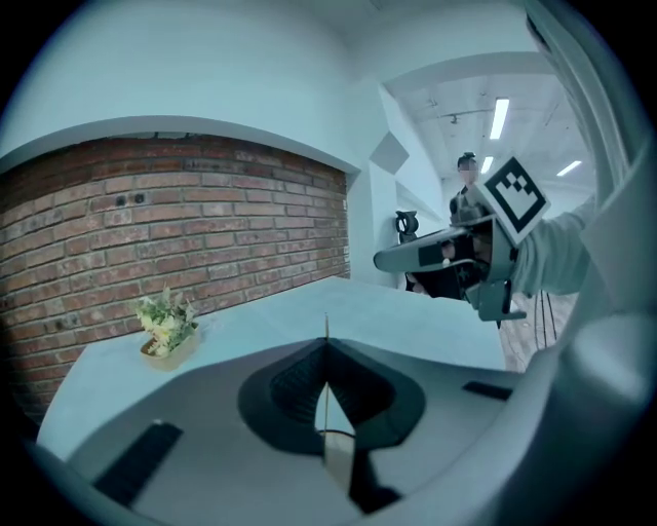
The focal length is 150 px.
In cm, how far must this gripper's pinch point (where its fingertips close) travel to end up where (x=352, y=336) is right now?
31.6

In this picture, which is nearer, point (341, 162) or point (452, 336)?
point (452, 336)

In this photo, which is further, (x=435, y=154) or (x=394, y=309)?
(x=435, y=154)

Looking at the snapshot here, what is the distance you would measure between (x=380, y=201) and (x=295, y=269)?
2.309ft

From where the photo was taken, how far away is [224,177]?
0.490m

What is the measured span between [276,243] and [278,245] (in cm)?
1.1

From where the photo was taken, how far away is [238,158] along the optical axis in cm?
51.5

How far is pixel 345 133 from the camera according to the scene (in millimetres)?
764

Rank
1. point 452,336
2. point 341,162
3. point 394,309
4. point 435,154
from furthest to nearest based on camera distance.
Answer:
point 435,154 > point 341,162 > point 394,309 > point 452,336

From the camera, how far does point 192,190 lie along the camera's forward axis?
41.7 cm

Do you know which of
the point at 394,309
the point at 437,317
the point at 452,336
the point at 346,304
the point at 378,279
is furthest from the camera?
the point at 378,279

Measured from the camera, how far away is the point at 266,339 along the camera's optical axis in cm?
37.6

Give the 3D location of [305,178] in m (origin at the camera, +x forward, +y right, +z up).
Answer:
(0.766, -0.122, 0.453)

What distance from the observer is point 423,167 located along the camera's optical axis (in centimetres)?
205.0

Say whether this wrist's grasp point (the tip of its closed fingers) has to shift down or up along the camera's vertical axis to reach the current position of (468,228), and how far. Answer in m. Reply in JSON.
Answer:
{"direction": "up", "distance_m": 0.085}

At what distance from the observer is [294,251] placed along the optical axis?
29.87 inches

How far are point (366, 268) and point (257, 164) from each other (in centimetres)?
86.1

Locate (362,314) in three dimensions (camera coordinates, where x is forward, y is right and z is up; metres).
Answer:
(0.492, 0.115, -0.175)

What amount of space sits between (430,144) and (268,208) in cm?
407.3

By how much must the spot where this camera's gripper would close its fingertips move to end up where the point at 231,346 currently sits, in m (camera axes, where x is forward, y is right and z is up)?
(0.224, -0.258, -0.165)

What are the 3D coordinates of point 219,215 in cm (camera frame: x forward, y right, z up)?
(49.9, -41.0, 17.8)

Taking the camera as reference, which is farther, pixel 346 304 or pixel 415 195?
pixel 415 195

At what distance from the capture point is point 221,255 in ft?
1.704

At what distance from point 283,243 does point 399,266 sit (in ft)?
2.073

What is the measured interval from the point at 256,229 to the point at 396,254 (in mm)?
607

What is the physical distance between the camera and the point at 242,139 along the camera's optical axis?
1.540 feet

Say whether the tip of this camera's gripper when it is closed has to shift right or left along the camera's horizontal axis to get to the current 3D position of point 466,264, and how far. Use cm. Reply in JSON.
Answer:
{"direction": "right", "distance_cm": 14.3}
